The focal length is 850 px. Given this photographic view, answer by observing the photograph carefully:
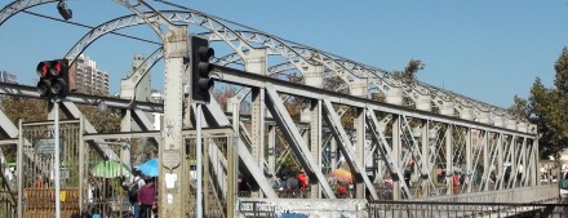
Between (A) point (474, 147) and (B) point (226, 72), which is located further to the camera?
(A) point (474, 147)

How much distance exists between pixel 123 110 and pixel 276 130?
41.8 feet

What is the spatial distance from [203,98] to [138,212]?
1106 cm

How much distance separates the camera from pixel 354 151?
25.7 metres

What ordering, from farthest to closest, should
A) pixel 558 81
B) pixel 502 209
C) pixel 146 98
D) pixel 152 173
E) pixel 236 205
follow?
pixel 558 81 > pixel 146 98 > pixel 152 173 > pixel 502 209 > pixel 236 205

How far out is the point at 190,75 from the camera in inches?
580

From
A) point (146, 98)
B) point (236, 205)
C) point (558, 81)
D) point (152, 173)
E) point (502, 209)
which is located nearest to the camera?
point (236, 205)

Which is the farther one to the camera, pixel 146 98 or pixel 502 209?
pixel 146 98

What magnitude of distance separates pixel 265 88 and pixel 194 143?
2286mm

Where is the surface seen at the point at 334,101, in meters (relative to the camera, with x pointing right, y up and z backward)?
(1.47, 0.22, -24.53)

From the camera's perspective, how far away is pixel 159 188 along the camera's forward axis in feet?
62.5

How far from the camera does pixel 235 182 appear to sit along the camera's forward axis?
18.6m

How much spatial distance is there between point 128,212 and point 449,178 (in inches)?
571

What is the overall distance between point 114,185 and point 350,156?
671 cm

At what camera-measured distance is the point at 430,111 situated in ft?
107

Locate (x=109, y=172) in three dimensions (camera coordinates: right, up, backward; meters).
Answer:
(-4.74, -1.71, -23.13)

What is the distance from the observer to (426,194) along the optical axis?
1261 inches

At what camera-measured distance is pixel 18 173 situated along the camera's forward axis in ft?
73.2

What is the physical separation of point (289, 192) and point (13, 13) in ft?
30.9

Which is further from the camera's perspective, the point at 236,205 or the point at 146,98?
the point at 146,98

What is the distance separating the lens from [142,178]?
2652cm

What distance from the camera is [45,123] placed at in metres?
22.2

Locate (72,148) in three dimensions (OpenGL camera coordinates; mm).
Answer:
(-5470, -1038, -22167)
